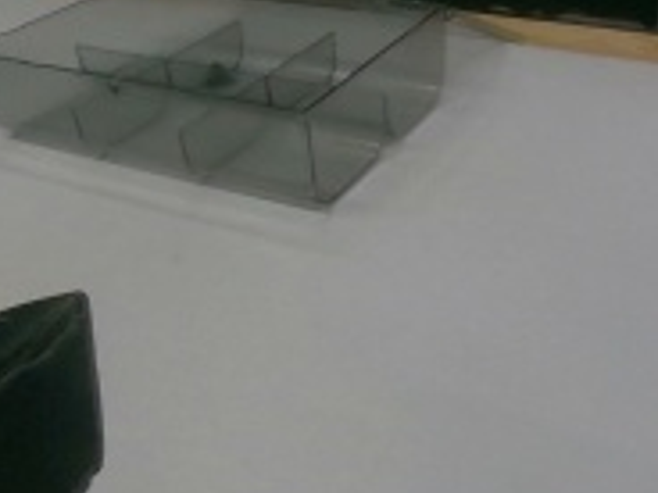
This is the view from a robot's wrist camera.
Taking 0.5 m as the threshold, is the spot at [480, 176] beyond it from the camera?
nope
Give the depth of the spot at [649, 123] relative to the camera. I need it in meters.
around 0.338 m
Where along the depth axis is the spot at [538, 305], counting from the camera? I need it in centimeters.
around 24.3 cm
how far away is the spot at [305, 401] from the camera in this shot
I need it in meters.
around 0.218 m
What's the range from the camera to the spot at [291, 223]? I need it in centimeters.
around 29.7 cm
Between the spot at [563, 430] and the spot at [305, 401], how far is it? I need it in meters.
around 0.071 m
